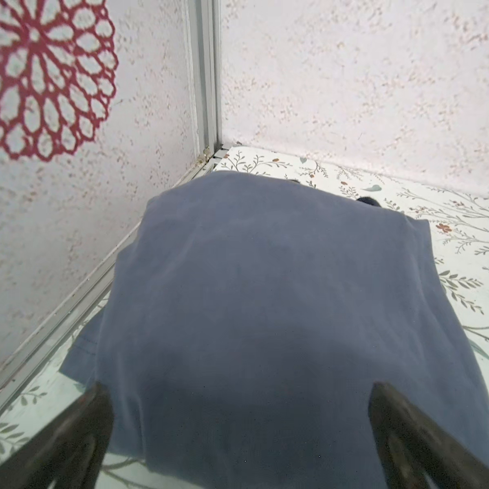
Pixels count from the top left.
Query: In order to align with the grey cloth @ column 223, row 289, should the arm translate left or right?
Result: Left.
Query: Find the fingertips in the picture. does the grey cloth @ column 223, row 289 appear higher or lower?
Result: Higher.
